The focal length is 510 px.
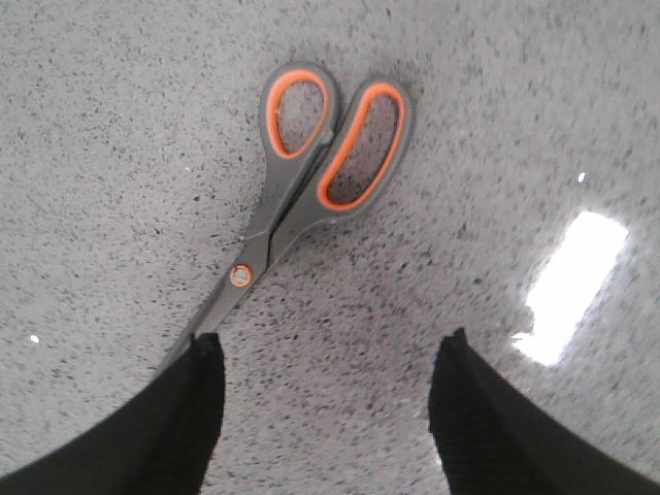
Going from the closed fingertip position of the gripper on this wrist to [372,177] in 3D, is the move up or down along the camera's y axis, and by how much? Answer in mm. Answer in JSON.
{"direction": "up", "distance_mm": 57}

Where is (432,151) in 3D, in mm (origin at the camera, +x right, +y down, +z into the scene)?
(49, -37, 245)

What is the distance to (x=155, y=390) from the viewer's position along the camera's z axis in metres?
0.088

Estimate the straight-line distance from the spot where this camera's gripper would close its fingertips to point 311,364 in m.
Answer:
0.143

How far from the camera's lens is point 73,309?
28.2 cm

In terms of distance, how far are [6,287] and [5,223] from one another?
36 mm

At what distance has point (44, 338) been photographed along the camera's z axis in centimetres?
28.5

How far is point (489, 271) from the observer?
0.780 feet

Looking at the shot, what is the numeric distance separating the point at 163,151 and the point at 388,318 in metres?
0.148

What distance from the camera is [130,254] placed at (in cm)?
27.6

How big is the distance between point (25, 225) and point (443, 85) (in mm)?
241

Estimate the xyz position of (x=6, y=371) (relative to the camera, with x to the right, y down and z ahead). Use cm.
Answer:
(-18.3, 8.2, 29.0)

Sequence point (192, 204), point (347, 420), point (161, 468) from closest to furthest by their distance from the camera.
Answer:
point (161, 468)
point (347, 420)
point (192, 204)

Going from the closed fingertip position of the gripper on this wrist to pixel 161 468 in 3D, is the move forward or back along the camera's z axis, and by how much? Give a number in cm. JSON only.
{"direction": "back", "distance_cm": 4.2}

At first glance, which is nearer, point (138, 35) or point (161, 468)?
point (161, 468)

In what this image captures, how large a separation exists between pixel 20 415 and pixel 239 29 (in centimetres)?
24.5

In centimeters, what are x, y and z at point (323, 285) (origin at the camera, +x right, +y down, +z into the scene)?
(-0.4, 2.9, 25.5)

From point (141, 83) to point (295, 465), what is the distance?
0.216m

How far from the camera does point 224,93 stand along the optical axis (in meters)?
0.269

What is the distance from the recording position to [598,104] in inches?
9.08

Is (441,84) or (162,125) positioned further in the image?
(162,125)

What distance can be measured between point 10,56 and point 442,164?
25.3 cm

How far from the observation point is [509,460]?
75 millimetres

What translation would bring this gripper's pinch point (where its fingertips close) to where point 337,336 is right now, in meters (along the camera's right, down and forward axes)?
(0.004, 0.021, 0.136)

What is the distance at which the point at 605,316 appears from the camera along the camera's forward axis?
0.227m

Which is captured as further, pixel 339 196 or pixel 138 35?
pixel 138 35

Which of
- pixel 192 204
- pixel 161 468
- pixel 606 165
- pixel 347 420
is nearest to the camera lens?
pixel 161 468
